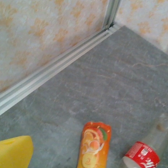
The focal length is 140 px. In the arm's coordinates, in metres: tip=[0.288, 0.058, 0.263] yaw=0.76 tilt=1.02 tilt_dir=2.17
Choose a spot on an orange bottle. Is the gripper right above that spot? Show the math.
Orange bottle: at (93, 146)
Where the gripper would land: (74, 162)
Offset right in the picture ≈ 0.031 m
Offset up in the picture ≈ 0.026 m
Picture right, in the arm's axes = (cos(yaw), sin(yaw)) = (cos(0.76), sin(0.76)) = (0.725, 0.689)
Picture up, in the arm's axes = (-sin(yaw), cos(yaw)) = (-0.689, 0.725)
Move = offset right × picture right + offset up × picture up = 0.031 × (0.725, 0.689) + 0.026 × (-0.689, 0.725) = (0.005, 0.040) m
New position = tip + move = (0.288, 0.058) + (0.005, 0.040) = (0.293, 0.098) m
Distance to move = √(0.005² + 0.040²) = 0.040 m
Lined up (within 0.02 m)? 0.040 ≥ 0.02, so no
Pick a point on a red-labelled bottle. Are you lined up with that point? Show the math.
Red-labelled bottle: at (142, 156)
Where the gripper would land: (74, 162)
Offset right in the picture ≈ 0.131 m
Offset up in the picture ≈ 0.008 m
Picture right, in the arm's axes = (cos(yaw), sin(yaw)) = (cos(0.76), sin(0.76)) = (0.725, 0.689)
Picture up, in the arm's axes = (-sin(yaw), cos(yaw)) = (-0.689, 0.725)
Move = offset right × picture right + offset up × picture up = 0.131 × (0.725, 0.689) + 0.008 × (-0.689, 0.725) = (0.089, 0.096) m
New position = tip + move = (0.288, 0.058) + (0.089, 0.096) = (0.377, 0.154) m
Distance to move = √(0.089² + 0.096²) = 0.131 m
Lined up (within 0.02 m)? 0.131 ≥ 0.02, so no
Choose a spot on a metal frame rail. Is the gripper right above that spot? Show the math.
Metal frame rail: at (47, 75)
Where the gripper would land: (74, 162)
Offset right in the picture ≈ -0.094 m
Offset up in the picture ≈ 0.218 m
Picture right, in the arm's axes = (cos(yaw), sin(yaw)) = (cos(0.76), sin(0.76)) = (0.725, 0.689)
Picture up, in the arm's axes = (-sin(yaw), cos(yaw)) = (-0.689, 0.725)
Move = offset right × picture right + offset up × picture up = -0.094 × (0.725, 0.689) + 0.218 × (-0.689, 0.725) = (-0.218, 0.093) m
New position = tip + move = (0.288, 0.058) + (-0.218, 0.093) = (0.070, 0.151) m
Distance to move = √((-0.218)² + 0.093²) = 0.237 m
Lined up (within 0.02 m)? 0.237 ≥ 0.02, so no
